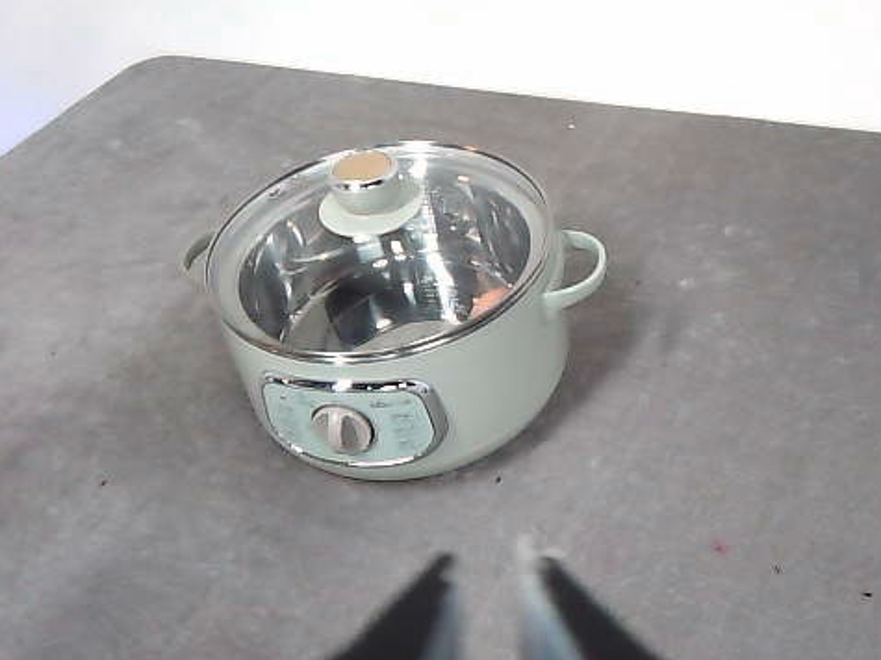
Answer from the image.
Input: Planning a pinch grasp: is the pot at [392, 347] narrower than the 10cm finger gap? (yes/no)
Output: no
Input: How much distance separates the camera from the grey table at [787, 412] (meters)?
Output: 0.608m
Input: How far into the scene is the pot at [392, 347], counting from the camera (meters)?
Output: 0.505m
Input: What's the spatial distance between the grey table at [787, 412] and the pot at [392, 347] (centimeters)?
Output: 29.5cm
